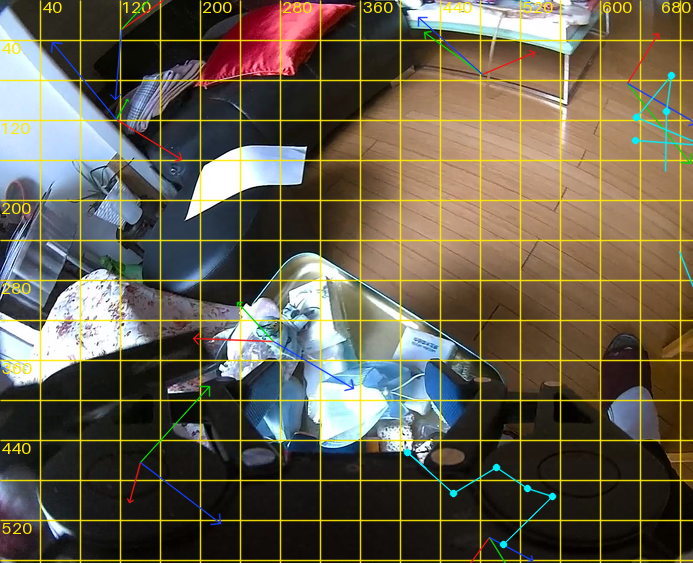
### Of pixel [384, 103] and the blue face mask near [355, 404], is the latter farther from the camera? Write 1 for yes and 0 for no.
0

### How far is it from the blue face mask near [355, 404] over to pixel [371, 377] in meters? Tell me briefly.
Roughly 0.027 meters in a straight line.

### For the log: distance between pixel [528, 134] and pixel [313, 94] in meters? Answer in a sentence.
They're about 0.614 meters apart.

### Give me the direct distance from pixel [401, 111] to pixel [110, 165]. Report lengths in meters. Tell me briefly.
Approximately 0.970 meters.

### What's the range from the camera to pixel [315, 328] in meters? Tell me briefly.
Roughly 0.306 meters from the viewpoint.

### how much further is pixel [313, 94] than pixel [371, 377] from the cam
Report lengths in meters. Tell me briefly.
About 0.548 meters further away.

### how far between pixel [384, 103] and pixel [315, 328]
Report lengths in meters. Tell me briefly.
~0.986 meters

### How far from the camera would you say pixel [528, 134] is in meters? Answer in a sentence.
That's 0.741 meters.

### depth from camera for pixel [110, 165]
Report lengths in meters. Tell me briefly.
Depth: 0.758 meters.

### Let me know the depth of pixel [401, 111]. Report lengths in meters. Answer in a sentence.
I'd estimate 0.954 meters.

